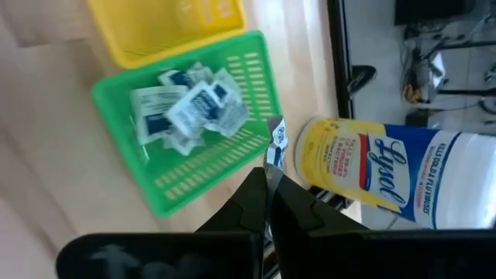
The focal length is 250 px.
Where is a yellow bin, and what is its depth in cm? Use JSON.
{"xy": [153, 29], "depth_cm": 22.3}
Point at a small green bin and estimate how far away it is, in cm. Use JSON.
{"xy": [174, 177], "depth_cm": 24.0}
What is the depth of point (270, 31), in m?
0.307
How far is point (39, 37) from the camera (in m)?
0.179
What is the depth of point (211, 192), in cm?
29.6
